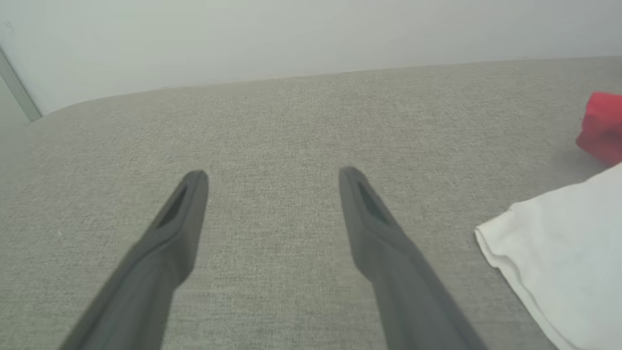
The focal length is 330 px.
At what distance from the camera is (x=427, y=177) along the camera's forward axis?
0.233m

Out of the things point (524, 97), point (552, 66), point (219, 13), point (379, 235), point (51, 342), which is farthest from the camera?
point (219, 13)

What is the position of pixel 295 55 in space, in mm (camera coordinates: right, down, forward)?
(-26, -205, 560)

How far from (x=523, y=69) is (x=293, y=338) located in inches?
14.90

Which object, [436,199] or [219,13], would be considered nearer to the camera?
[436,199]

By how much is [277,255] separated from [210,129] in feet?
0.546

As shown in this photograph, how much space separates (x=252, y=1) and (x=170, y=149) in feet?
1.093

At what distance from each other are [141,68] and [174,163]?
401mm

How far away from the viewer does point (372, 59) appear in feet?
1.853

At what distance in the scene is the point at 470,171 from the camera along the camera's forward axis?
236 millimetres

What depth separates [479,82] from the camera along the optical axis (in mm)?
348

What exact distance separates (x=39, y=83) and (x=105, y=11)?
0.716ft

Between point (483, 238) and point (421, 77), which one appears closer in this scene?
point (483, 238)

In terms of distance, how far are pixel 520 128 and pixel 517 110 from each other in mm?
29

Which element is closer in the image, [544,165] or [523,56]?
[544,165]

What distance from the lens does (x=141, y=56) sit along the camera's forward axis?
55.8cm

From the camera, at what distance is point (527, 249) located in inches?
7.33

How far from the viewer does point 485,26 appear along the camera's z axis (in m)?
0.534

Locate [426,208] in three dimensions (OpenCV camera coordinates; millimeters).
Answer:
(71, 21, 213)

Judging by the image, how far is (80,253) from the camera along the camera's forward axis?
0.207m

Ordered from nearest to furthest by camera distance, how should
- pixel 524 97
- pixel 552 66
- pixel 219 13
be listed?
pixel 524 97 → pixel 552 66 → pixel 219 13

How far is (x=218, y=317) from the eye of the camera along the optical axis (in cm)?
17.1

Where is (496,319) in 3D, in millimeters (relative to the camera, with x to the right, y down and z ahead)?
(87, 68, 163)
